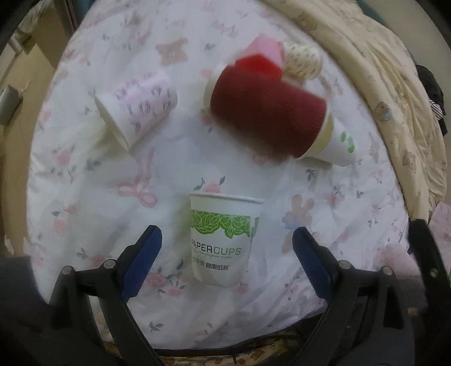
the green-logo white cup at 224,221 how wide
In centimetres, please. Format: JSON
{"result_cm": 5.2}

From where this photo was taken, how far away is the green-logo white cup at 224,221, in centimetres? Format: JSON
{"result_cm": 13.2}

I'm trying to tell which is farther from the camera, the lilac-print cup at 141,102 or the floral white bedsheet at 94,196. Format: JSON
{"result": "floral white bedsheet"}

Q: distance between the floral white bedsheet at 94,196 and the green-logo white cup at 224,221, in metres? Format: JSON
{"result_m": 0.144}

